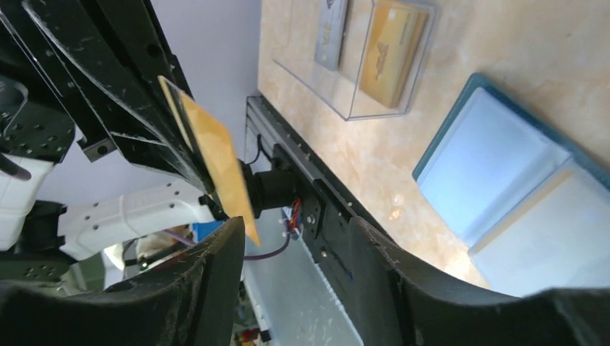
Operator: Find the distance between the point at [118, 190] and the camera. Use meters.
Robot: Close to 0.746 meters.
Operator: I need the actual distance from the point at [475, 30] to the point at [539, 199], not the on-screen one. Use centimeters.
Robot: Around 12.1 centimeters.
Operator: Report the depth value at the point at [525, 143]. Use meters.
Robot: 0.192 meters or so.
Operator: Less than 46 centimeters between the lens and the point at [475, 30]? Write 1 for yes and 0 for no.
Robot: 1
